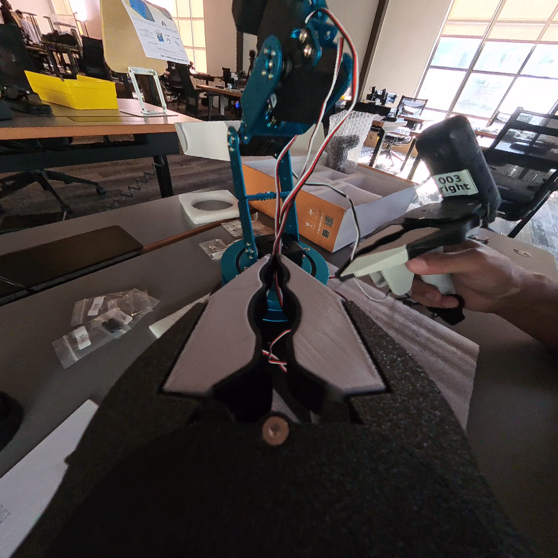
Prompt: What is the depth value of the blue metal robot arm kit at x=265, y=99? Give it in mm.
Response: ~158 mm.

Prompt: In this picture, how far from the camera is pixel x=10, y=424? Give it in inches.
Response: ~7.2 in.

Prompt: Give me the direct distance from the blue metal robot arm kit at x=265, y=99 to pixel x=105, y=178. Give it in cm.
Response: ~286.7 cm.

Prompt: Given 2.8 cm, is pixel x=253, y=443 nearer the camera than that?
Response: No.

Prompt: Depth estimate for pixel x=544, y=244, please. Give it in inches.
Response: ~94.2 in.

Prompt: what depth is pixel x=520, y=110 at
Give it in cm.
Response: ~147.4 cm.

